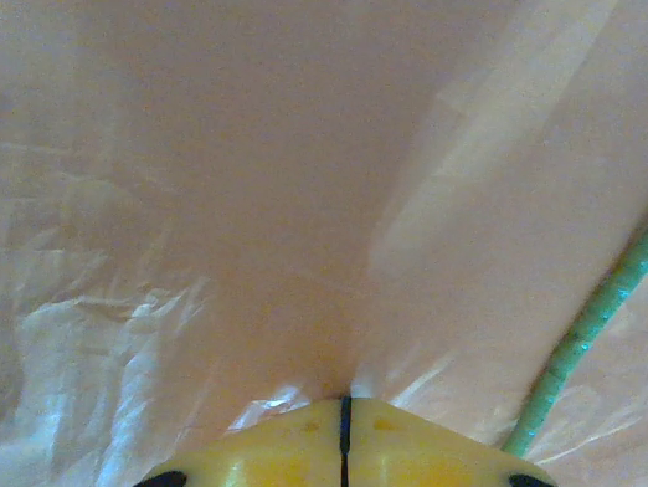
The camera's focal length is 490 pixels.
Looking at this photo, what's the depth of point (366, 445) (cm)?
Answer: The camera is 7.1 cm from point (366, 445).
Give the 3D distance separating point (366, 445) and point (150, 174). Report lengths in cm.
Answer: They're about 4.8 cm apart.
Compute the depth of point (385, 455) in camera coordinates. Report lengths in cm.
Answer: Close to 6.9 cm.
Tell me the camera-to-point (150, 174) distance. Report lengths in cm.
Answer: The depth is 6.2 cm.
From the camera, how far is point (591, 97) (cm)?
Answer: I'd estimate 7.3 cm.
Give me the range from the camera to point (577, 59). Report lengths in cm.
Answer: Roughly 6.9 cm from the viewpoint.
